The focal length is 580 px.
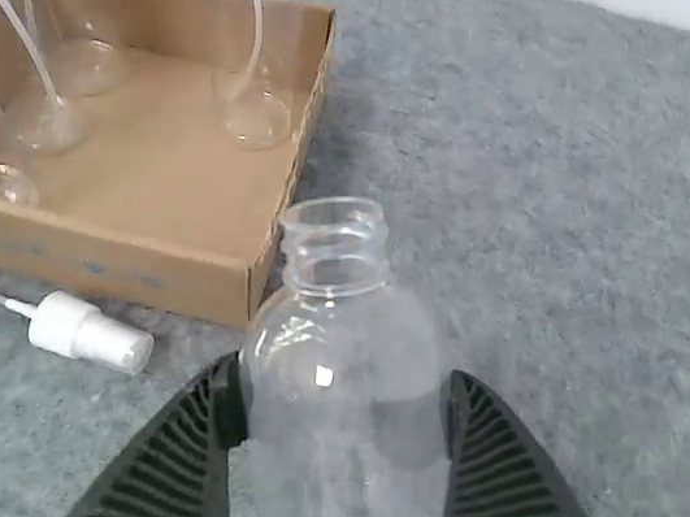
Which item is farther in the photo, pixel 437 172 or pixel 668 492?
pixel 437 172

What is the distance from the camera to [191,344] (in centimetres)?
24.6

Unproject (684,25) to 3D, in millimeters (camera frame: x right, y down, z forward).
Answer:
(237, -163, 411)

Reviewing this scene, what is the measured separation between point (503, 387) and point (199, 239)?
15.2cm

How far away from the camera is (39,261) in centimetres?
24.0

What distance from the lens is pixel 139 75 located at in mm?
323

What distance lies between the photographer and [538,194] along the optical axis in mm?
305

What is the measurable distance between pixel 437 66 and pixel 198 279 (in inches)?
8.05

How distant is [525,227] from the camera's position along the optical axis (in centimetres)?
29.3

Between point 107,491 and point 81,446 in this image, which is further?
point 81,446

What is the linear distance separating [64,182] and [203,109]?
78 mm

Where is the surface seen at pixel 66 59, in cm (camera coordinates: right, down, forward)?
(-14.6, -10.5, 31.7)

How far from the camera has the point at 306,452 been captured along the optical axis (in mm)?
125

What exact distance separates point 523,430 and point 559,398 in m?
0.16

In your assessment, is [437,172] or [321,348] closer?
[321,348]

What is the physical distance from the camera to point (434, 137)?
0.32 m

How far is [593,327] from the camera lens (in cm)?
26.7

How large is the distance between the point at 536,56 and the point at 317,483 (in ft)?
1.03

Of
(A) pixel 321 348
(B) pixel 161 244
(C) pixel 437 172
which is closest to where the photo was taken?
(A) pixel 321 348

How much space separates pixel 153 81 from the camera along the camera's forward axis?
0.32 m

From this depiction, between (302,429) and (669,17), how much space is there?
424 mm

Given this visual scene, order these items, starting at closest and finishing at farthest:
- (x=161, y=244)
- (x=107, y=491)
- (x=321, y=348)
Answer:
(x=107, y=491)
(x=321, y=348)
(x=161, y=244)

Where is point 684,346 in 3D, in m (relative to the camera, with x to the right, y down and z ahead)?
(0.156, 0.040, 0.266)
